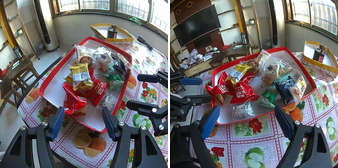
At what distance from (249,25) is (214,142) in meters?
2.123

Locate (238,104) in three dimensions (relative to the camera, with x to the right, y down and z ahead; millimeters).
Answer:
(-39, 52, 196)

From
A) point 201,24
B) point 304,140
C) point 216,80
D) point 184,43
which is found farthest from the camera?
point 184,43

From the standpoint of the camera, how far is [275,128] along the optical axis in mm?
171

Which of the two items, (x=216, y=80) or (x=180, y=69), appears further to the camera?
(x=180, y=69)

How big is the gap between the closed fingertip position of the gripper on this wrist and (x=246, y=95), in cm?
6.1

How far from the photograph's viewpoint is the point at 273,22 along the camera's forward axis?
133.1cm

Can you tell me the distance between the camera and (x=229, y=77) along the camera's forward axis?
0.205 metres

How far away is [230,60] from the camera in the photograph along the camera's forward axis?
4.062 feet

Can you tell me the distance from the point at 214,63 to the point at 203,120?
3.932 ft

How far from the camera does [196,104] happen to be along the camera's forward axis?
0.104 m

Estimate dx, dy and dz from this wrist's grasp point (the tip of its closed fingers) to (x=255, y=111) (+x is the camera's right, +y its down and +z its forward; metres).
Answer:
(0.014, 0.028, 0.058)

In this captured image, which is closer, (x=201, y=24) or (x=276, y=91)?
(x=276, y=91)

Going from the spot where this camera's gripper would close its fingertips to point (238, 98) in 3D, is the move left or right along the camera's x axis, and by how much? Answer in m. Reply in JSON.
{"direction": "left", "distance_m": 0.027}

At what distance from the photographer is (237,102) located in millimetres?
198

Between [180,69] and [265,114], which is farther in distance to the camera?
[180,69]

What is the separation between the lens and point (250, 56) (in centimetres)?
27.8

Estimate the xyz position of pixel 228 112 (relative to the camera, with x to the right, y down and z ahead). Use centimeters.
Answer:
(-6.9, 7.9, 20.1)

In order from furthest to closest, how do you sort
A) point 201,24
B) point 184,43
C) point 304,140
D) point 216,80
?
point 184,43, point 201,24, point 216,80, point 304,140

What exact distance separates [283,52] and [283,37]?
1709 mm

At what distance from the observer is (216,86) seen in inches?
7.49

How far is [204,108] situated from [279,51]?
34.8 cm

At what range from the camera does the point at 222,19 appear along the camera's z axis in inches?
51.90

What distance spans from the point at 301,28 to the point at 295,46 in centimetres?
51.1

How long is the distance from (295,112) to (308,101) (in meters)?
0.055

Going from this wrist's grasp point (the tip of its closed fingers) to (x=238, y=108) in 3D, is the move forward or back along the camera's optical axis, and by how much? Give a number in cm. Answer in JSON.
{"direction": "forward", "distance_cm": 5.6}

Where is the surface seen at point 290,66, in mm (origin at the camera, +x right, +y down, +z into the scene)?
(119, -58, 238)
